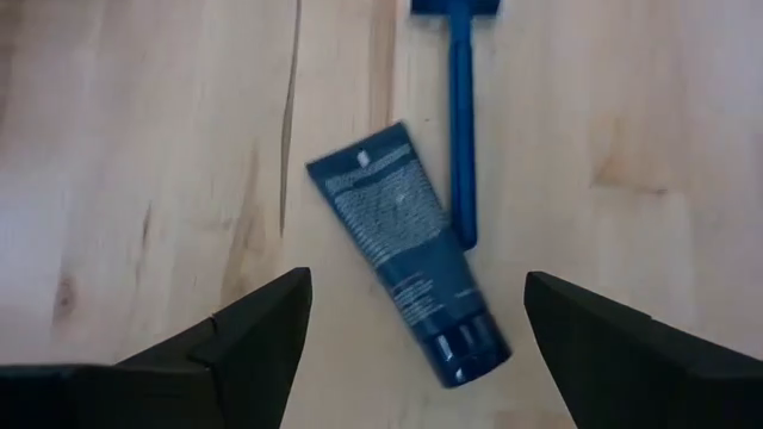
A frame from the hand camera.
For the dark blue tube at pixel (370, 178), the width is 3.3 cm.
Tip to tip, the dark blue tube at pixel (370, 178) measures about 10.5 cm.
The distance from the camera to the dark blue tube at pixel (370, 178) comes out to 16.5 cm.
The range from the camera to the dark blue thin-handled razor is 16.0 cm.
